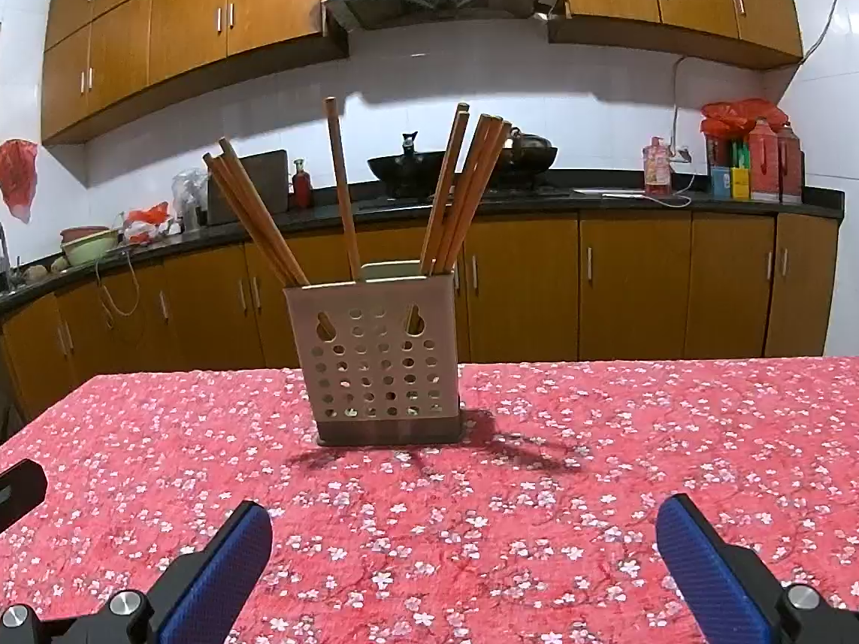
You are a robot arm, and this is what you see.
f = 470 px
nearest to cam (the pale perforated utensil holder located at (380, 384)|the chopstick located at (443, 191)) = the chopstick
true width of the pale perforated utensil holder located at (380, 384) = 12.8cm
